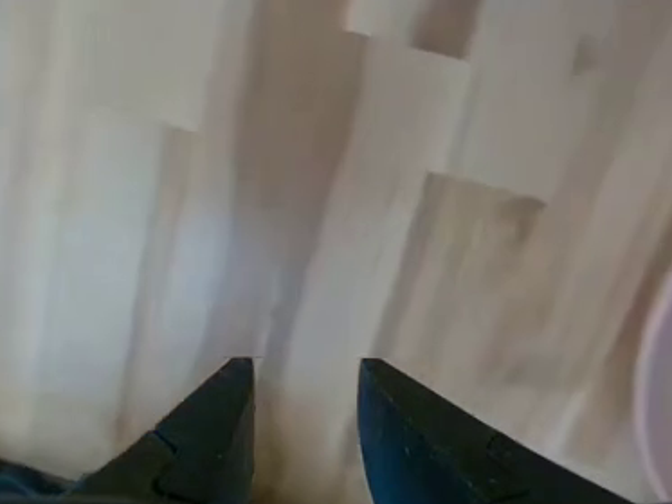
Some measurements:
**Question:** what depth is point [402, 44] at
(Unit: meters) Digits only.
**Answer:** 0.217

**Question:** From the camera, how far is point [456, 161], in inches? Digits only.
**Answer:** 8.9

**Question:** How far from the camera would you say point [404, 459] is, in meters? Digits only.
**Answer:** 0.081

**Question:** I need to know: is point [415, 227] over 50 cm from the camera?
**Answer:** No.

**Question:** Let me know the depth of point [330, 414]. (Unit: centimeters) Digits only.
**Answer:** 25.0

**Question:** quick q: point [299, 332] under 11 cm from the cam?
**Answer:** No.

